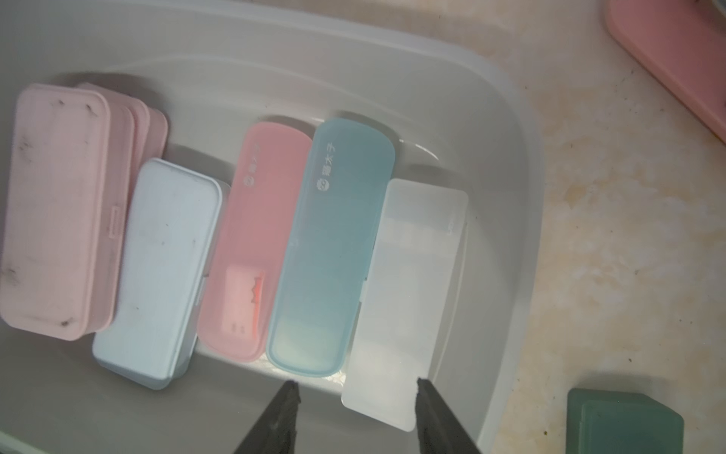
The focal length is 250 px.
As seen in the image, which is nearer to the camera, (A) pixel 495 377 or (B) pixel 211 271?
(A) pixel 495 377

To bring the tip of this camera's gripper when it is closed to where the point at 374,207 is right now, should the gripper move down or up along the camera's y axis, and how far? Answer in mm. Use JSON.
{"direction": "up", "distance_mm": 75}

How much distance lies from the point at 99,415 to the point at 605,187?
479mm

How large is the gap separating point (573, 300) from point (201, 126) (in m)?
0.385

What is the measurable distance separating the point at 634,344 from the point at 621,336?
0.038 feet

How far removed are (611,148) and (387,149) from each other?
19.9cm

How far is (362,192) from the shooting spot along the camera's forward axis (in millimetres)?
216

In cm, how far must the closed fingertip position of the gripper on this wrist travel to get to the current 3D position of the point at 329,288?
13.0

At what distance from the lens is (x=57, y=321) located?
0.221m

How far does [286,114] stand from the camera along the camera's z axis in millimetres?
242

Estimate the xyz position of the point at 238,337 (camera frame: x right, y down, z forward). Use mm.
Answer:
(-111, 85, 234)

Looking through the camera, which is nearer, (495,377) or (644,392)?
(495,377)

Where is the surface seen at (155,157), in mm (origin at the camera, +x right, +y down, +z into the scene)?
(-189, -70, 237)

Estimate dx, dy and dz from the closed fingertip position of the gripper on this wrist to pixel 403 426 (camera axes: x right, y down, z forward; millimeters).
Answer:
(39, 106, 132)

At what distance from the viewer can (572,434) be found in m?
0.219

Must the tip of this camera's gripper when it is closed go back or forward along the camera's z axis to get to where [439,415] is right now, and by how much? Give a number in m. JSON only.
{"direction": "back", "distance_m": 0.021}

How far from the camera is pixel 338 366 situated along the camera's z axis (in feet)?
0.741

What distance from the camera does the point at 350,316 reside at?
0.224 metres

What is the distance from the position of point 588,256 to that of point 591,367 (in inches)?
3.66

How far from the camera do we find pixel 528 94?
0.231m

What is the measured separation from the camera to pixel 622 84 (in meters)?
0.222

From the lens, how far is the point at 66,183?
215 millimetres

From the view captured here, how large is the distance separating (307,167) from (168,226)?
0.447 ft

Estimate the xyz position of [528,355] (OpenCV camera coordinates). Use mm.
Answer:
(157, 101, 235)

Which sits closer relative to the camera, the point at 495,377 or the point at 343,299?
the point at 495,377
